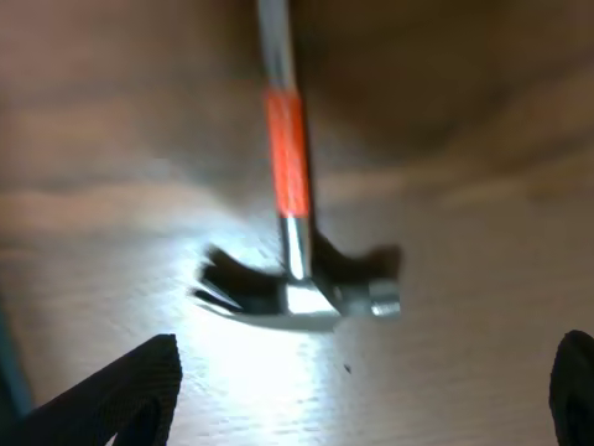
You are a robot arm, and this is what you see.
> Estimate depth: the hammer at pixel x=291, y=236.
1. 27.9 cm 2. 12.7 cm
2. 12.7 cm
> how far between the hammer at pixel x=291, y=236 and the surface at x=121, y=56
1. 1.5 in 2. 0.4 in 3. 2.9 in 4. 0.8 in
3. 2.9 in
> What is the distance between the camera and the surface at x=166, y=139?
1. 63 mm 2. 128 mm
2. 128 mm
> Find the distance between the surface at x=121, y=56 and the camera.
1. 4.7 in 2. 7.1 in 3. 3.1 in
1. 4.7 in
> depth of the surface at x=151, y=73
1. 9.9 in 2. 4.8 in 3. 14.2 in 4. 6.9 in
2. 4.8 in
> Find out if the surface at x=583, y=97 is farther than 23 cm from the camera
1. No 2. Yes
1. No
